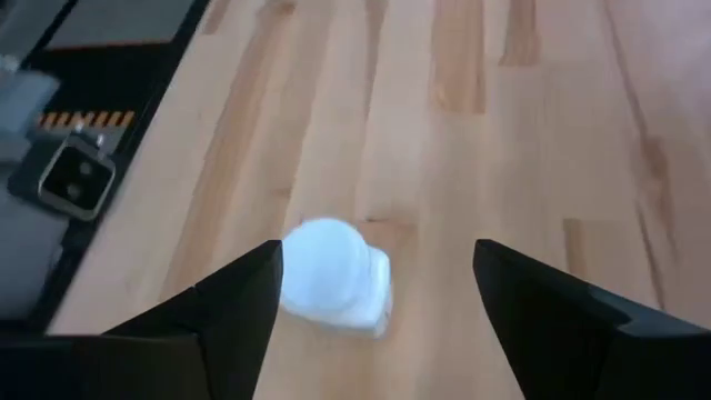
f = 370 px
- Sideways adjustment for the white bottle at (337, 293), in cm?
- Approximately 1.7 cm to the left.
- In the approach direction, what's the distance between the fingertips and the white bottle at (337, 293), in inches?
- 0.9 in more.
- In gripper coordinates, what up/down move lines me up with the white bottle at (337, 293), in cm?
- Go 2.7 cm down.
